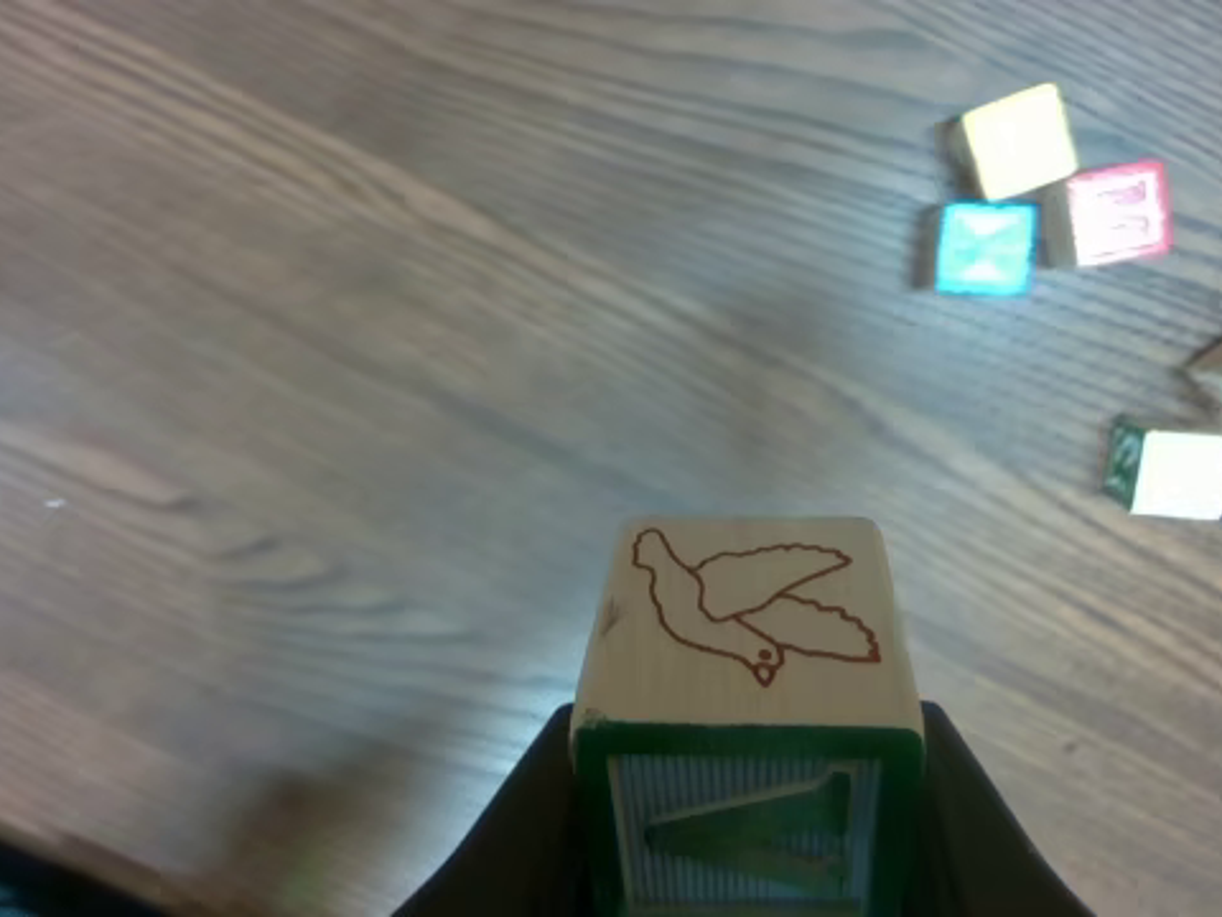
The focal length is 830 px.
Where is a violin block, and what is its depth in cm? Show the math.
Pixel: (744, 711)
Edges: (574, 718), (920, 718)
Size in the image = 920 - 574 = 346 px
True size ≈ 3.1 cm
Depth = focal length · true size / size in the image = 830 · 3.1 / 346 = 7.4 cm
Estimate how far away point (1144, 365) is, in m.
0.311
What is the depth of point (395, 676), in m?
0.359
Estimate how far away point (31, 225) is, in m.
0.327
